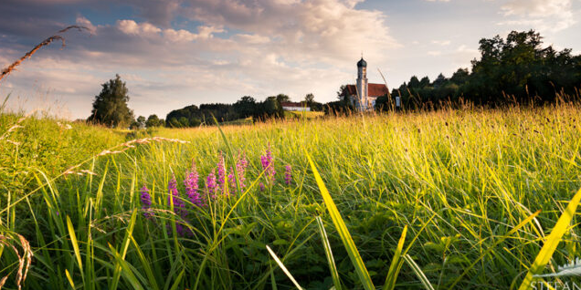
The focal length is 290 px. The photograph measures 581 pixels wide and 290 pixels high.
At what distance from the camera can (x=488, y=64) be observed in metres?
29.2

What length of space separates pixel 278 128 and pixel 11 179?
16.2ft

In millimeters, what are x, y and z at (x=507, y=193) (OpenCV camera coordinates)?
(1376, 309, 1828)

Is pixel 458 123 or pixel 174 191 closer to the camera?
pixel 174 191

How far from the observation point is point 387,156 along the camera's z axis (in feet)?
10.3

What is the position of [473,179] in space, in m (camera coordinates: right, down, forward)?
(1.64, 0.31, 2.59)

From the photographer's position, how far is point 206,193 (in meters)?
2.02

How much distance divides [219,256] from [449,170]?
8.05 ft

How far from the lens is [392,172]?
2832 mm

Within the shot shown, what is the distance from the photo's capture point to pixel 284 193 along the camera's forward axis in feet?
8.82

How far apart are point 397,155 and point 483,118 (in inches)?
167

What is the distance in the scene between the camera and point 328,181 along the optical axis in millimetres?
3155

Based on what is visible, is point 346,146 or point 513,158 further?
point 346,146

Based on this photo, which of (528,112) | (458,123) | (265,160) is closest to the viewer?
(265,160)

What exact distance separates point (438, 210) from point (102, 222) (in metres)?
2.54

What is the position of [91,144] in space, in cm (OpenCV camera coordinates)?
(-536, -2, 794)

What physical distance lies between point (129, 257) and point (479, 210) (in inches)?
98.3

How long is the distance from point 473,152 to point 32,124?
25.8 feet

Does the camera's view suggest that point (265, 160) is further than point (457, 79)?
No

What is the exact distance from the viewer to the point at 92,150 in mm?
7329

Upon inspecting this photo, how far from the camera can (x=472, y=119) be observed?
579 cm

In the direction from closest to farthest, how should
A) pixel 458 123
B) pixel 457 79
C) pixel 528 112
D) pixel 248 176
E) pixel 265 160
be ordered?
pixel 265 160
pixel 248 176
pixel 458 123
pixel 528 112
pixel 457 79

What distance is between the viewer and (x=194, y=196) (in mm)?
2175
